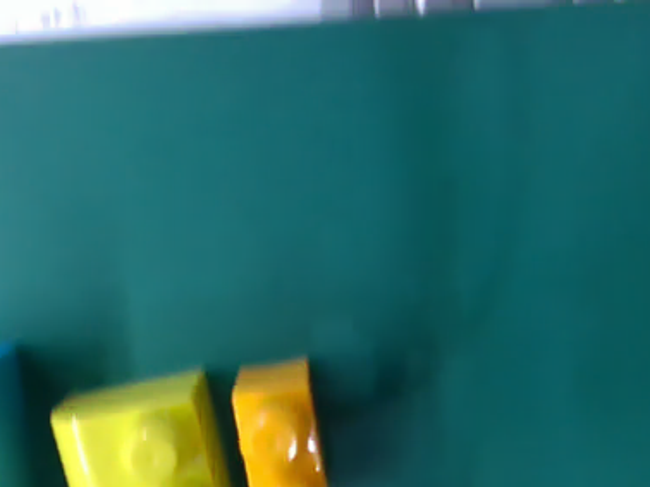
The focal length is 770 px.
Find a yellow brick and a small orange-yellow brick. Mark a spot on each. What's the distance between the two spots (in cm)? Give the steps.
Yellow brick: pixel (143, 456), depth: about 29.5 cm
Small orange-yellow brick: pixel (275, 450), depth: about 29.5 cm
Gap across the image: about 5.0 cm
Depth gap = 29.5 - 29.5 = 0.0 cm
Straight-line distance = sqrt(gap across the image^2 + depth gap^2) = sqrt(5.0^2 + 0.0^2) = 5.0 cm
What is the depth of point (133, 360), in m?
0.348
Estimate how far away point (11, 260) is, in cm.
33.9
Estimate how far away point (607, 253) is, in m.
0.334
